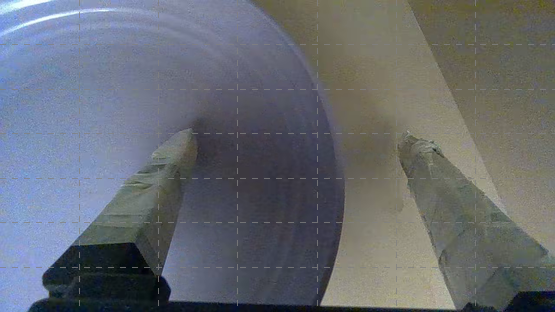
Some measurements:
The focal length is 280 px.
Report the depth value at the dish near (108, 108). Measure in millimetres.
About 173 mm
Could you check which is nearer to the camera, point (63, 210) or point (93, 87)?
Point (63, 210)
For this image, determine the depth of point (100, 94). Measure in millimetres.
About 174 mm
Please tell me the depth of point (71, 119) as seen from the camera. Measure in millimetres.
About 169 mm
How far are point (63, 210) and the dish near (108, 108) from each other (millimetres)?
About 65 mm
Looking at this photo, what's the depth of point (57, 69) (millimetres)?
About 171 mm
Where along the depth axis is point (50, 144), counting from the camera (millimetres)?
About 163 mm
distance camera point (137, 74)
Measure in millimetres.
About 178 mm
